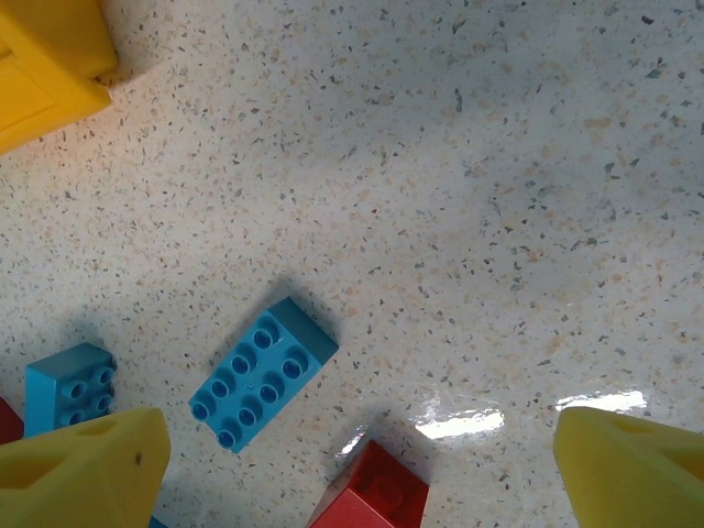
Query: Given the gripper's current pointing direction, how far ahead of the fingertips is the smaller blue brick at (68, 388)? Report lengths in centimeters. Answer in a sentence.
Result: Along the tool axis, the smaller blue brick at (68, 388) sits beyond the tool tip by 8.5 centimeters.
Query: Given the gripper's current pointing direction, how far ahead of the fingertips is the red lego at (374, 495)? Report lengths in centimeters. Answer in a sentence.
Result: Along the tool axis, the red lego at (374, 495) sits beyond the tool tip by 3.8 centimeters.
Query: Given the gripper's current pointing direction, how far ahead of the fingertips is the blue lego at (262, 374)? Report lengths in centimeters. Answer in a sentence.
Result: Along the tool axis, the blue lego at (262, 374) sits beyond the tool tip by 6.8 centimeters.
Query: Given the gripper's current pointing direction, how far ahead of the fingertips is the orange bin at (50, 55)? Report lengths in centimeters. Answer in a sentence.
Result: Along the tool axis, the orange bin at (50, 55) sits beyond the tool tip by 9.8 centimeters.
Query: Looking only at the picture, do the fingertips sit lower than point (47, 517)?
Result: No.
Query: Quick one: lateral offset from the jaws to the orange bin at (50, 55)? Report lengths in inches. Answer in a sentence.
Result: Measured sideways from the fingers, the position of the orange bin at (50, 55) is 4.3 inches to the left.
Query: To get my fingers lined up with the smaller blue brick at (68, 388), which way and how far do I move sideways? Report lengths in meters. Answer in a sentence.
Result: The sideways correction needed to align the end effector with the smaller blue brick at (68, 388) is 0.135 meters to the left.
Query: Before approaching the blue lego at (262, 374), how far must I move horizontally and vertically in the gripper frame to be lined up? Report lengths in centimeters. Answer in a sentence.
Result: In the tool frame, pointing the fingers straight at the blue lego at (262, 374) calls for a shift of 3.8 centimeters to the left and 4.3 centimeters down.
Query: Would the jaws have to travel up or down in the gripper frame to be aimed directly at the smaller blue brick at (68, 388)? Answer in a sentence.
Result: To aim directly at the smaller blue brick at (68, 388), the end effector must shift, in its own frame, down.
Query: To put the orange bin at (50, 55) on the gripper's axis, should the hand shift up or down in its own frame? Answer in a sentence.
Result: In the end effector's frame, the vertical direction toward the orange bin at (50, 55) is up.
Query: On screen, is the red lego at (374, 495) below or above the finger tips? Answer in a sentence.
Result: In the photo, the red lego at (374, 495) is below the finger tips.
